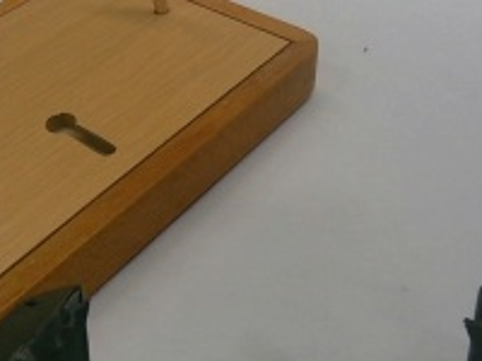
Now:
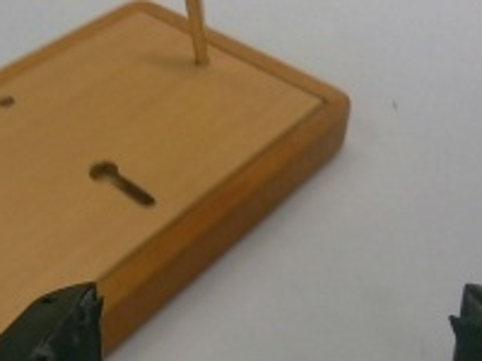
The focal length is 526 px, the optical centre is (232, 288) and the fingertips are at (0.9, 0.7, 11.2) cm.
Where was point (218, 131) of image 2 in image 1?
[180, 77]
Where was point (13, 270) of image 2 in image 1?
out of view
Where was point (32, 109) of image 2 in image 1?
out of view
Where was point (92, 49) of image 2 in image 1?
[47, 4]
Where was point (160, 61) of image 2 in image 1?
[118, 12]
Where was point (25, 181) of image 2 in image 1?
out of view
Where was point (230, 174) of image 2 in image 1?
[193, 119]
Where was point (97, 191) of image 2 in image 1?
[55, 143]
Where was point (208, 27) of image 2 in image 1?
out of view
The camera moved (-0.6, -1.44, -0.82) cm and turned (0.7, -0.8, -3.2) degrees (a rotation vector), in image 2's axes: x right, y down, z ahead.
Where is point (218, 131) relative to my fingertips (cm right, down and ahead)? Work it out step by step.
Match in image 1: (180, 77)
Lens distortion: small
Without the rotation = (180, 77) rotated by (-0.7, 0.8, 3.2) degrees = (199, 82)
Parallax in y = 82 − 131 = -49 px
Pixels from centre = 82 − 288 = -206 px
Depth = (focal length × move down − pixels from centre × move ahead) / parallax = (526 × (-1.44) − (-206) × (-0.82)) / (-49) = (-757.44 − 168.92) / (-49) = -926.36 / (-49) = 18.9 cm
Right of the camera = (x − centre x) × depth / focal length = (218 − 232) × 18.9 / 526 = -0.5 cm
Down from the camera = (y − centre y) × depth / focal length = (131 − 288) × 18.9 / 526 = -5.6 cm
From the fingertips = (right, down, depth) − fingertips = (-0.5, -5.6, 18.9) − (0.9, 0.7, 11.2) = (-1.4, -6.3, 7.7) cm
Between the fingers? no
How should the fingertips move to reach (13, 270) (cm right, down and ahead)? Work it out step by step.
Match in image 1: out of view, so can't triangulate
Depth ≈ 15.4 cm
Right of the camera = (x − centre x) × depth / focal length = (13 − 232) × 15.4 / 526 = -6.4 cm
Down from the camera = (y − centre y) × depth / focal length = (270 − 288) × 15.4 / 526 = -0.5 cm
From the fingertips = (right, down, depth) − fingertips = (-6.4, -0.5, 15.4) − (0.9, 0.7, 11.2) = (-7.3, -1.2, 4.2) cm
Between the fingers? no
